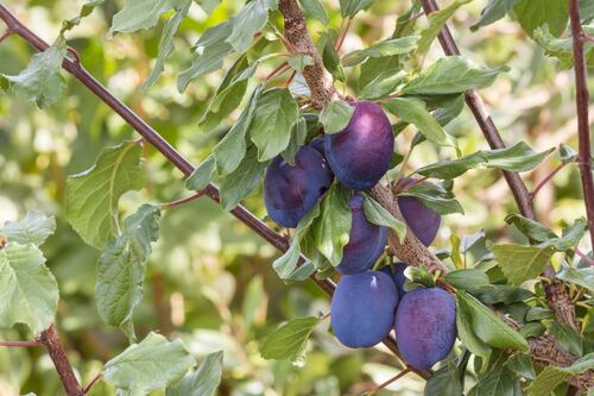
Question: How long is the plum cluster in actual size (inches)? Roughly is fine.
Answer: about 5 in

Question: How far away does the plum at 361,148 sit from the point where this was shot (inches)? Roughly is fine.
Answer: about 33 in

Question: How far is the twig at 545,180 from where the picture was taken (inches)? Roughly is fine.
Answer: about 37 in

